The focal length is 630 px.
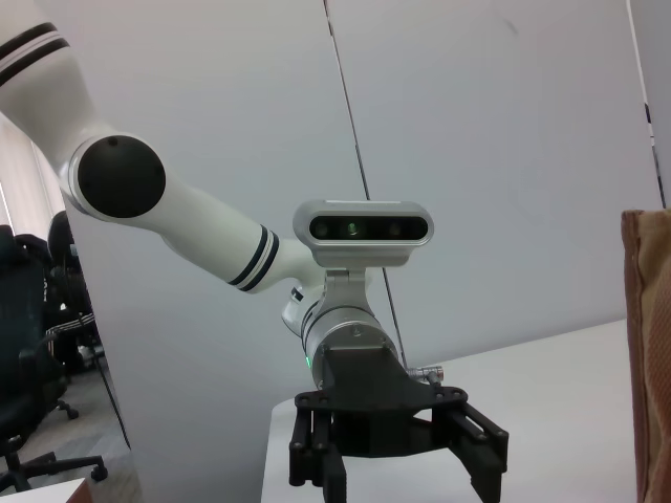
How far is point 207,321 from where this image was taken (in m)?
0.862

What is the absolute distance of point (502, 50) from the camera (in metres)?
0.855

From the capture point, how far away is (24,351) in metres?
3.179

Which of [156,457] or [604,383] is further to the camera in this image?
[156,457]

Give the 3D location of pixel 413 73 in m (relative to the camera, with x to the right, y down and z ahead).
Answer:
(0.094, -0.238, 0.848)

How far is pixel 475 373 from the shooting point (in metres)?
0.807

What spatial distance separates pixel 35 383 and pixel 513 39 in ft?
10.109

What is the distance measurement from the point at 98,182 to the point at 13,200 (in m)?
4.467

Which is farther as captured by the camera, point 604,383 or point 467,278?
point 467,278

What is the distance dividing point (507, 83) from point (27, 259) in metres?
3.138

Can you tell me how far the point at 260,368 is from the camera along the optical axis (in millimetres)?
873

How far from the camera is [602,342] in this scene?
0.823 meters

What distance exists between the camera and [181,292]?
2.809 ft

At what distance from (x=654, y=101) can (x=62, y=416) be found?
13.650 ft

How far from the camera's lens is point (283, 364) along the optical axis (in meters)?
0.876

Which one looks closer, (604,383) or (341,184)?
(604,383)

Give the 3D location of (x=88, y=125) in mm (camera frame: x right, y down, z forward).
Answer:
(-188, -94, 474)

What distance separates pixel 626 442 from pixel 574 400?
0.365 ft

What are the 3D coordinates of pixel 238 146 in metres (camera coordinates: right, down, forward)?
(-0.137, -0.141, 0.839)

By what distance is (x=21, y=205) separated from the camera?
4.404 meters

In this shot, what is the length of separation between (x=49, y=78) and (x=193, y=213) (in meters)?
0.138
